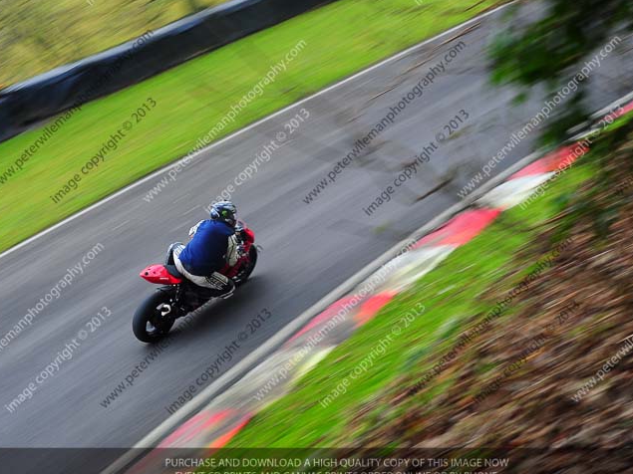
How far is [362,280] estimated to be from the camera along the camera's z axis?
964 cm

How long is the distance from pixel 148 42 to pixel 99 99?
195 centimetres

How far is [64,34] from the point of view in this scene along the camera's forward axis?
83.9ft

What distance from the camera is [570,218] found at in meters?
4.12

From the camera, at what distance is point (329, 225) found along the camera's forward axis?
1144cm

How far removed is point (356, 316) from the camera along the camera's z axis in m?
8.70

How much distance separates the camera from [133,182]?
15999 millimetres

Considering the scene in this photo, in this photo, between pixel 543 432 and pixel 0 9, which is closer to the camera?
pixel 543 432

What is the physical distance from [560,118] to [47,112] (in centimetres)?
1867

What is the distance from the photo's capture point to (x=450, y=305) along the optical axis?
729 centimetres

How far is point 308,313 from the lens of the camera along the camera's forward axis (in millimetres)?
9426

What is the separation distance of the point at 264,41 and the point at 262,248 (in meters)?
10.1

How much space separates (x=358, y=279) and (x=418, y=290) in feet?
4.75

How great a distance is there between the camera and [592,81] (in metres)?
3.90

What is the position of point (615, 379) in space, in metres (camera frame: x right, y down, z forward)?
(1.79, 0.86, 4.61)

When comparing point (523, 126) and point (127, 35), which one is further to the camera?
point (127, 35)

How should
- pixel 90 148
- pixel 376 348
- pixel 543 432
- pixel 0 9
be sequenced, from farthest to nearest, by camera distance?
pixel 0 9 → pixel 90 148 → pixel 376 348 → pixel 543 432

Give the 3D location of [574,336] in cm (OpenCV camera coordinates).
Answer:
(173, 67, 518)

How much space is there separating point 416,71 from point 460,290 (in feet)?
11.9

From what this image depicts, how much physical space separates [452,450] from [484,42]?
247cm

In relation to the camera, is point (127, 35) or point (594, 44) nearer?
point (594, 44)

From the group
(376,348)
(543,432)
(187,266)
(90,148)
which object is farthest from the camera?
(90,148)

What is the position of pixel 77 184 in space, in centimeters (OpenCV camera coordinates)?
(-513, -112, 1689)
